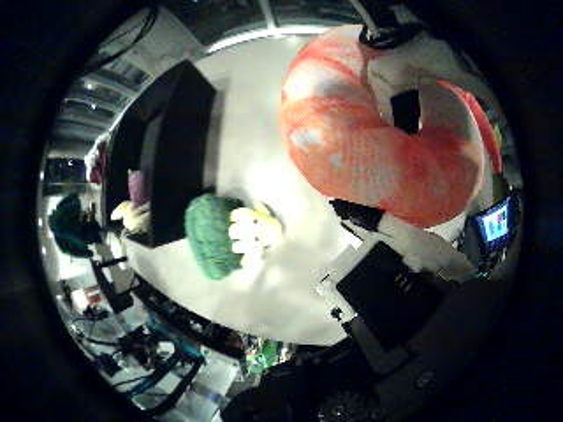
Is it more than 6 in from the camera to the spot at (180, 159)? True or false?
true
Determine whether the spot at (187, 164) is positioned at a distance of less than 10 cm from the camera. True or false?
false
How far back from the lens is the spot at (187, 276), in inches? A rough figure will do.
12
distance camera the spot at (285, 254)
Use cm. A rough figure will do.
25
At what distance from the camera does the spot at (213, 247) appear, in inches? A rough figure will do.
8
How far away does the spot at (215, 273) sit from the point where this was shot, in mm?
184
